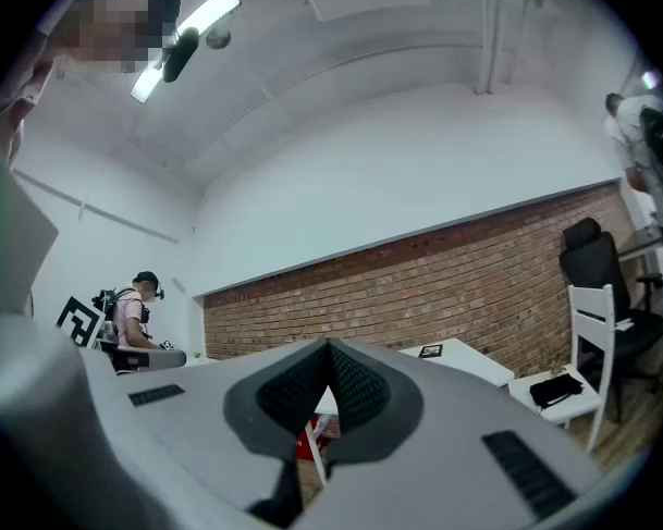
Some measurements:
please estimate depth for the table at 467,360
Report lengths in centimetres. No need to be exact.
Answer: roughly 48 cm
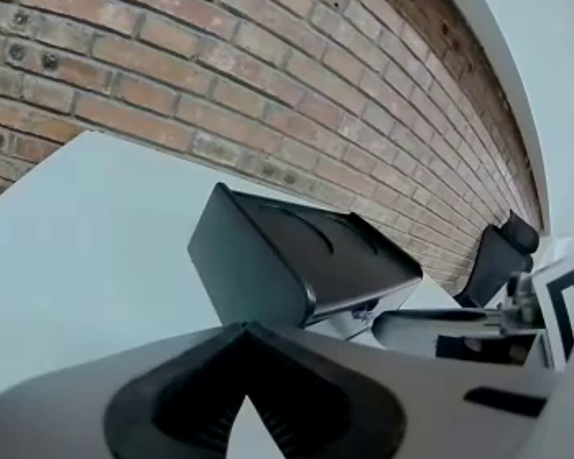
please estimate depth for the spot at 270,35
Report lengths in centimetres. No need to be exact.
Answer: roughly 39 cm
